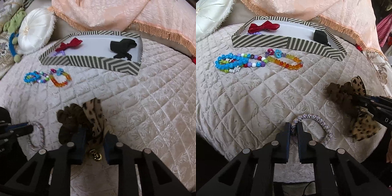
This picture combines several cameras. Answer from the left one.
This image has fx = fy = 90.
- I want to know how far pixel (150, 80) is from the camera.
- around 185 mm
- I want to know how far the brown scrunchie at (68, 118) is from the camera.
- around 124 mm
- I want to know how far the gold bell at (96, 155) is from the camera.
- around 104 mm
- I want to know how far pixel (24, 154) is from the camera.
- around 115 mm
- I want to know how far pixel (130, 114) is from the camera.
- around 145 mm
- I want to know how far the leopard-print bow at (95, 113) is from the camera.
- around 108 mm
